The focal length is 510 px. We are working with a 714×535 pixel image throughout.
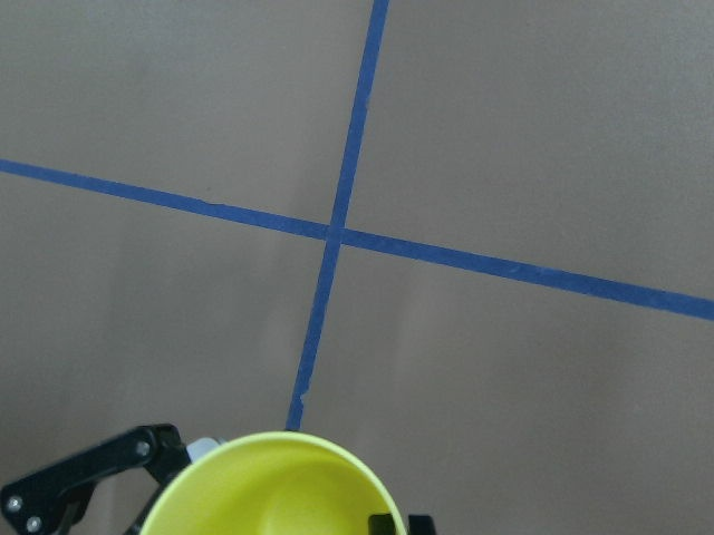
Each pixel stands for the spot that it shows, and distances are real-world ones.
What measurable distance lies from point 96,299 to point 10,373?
10.2 centimetres

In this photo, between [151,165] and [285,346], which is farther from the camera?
[151,165]

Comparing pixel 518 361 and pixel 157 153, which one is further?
pixel 157 153

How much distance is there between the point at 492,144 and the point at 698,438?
0.606ft

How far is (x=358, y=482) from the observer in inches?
7.73

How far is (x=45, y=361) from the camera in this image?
0.39m

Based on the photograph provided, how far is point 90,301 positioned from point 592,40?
0.37 metres

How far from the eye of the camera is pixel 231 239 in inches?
13.64

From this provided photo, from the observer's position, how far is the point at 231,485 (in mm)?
186

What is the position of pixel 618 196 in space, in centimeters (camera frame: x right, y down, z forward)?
(13.8, -3.6, 27.1)

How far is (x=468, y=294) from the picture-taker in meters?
0.29

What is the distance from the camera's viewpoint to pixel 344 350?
0.32 metres

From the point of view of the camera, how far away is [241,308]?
341mm

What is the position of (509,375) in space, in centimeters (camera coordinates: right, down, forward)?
(8.4, 6.1, 28.4)

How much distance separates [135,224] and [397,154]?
0.20m

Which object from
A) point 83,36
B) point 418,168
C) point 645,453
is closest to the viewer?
point 645,453

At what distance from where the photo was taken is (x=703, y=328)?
0.26m

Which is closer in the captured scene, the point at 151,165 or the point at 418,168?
the point at 418,168

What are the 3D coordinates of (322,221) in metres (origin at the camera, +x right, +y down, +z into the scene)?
(-0.022, -0.028, 0.326)

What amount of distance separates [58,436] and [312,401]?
21.0 centimetres

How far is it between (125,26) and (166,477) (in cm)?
34.2

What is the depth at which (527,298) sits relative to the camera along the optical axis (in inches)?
11.15

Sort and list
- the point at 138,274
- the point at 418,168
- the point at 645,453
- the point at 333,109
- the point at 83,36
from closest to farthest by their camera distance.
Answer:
the point at 645,453
the point at 418,168
the point at 333,109
the point at 138,274
the point at 83,36
